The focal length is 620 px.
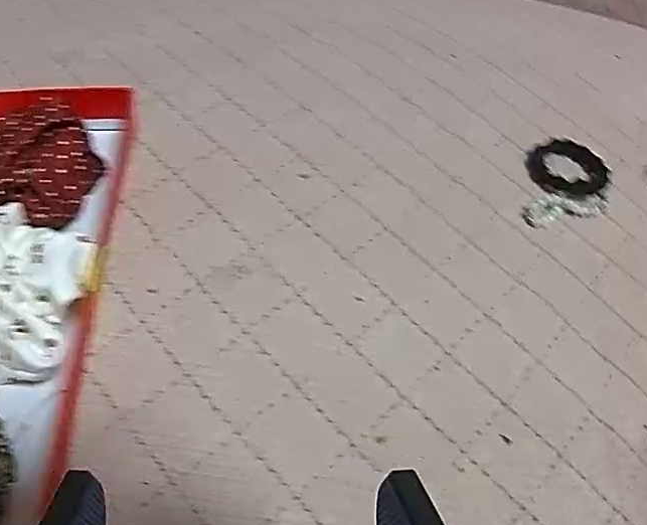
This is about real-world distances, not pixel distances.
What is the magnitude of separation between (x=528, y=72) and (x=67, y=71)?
35.2 centimetres

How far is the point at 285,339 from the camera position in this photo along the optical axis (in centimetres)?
27.1

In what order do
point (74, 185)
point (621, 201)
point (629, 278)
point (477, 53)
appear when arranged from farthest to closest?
1. point (477, 53)
2. point (621, 201)
3. point (629, 278)
4. point (74, 185)

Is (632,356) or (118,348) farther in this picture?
(632,356)

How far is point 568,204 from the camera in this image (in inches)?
14.41

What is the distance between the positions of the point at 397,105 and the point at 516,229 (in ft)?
0.405

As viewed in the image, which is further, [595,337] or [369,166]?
[369,166]

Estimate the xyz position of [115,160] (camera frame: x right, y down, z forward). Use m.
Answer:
(-0.113, -0.058, 0.324)

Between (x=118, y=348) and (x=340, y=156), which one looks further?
(x=340, y=156)

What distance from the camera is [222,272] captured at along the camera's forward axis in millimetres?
292

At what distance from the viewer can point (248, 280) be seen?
29.1 cm

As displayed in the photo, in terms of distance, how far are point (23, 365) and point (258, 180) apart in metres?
0.171

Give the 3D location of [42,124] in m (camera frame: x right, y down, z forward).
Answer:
(-0.144, -0.075, 0.293)

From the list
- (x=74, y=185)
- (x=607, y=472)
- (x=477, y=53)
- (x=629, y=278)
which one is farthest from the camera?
(x=477, y=53)

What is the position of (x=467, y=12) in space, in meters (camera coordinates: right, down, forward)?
(0.138, -0.233, 0.533)

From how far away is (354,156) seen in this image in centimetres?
36.5

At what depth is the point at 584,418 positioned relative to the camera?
26.3 cm

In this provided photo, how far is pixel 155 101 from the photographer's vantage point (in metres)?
0.381

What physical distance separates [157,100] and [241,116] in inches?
2.26

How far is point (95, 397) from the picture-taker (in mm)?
236

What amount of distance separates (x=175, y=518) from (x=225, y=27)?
0.374 m

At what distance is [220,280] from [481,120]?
22.7 centimetres

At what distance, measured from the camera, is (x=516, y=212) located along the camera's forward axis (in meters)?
0.354
